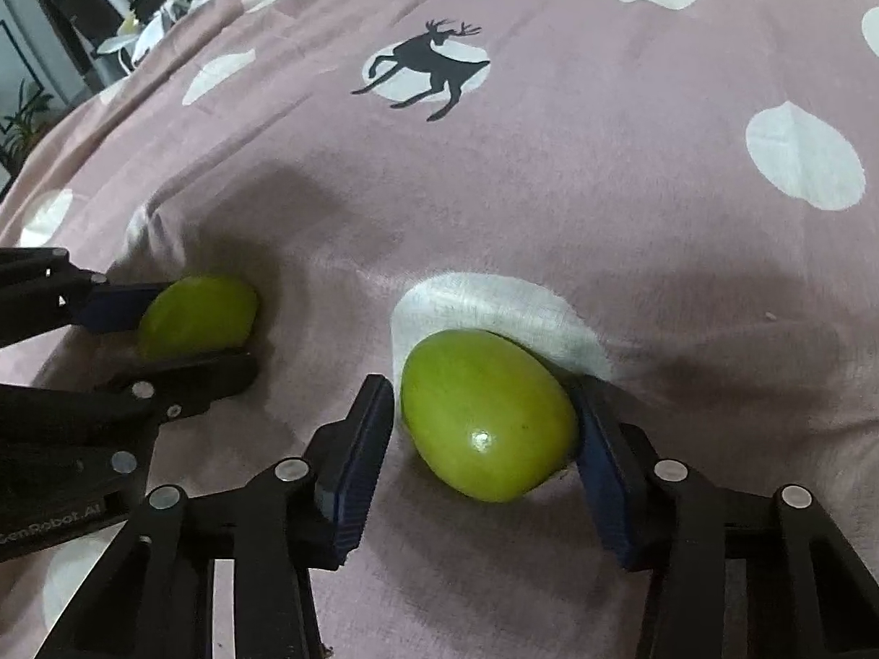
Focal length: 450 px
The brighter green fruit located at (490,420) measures 1.4 in across.
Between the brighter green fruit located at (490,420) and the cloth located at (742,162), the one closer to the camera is the brighter green fruit.
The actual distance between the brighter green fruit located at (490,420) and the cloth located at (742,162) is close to 6.1 in.
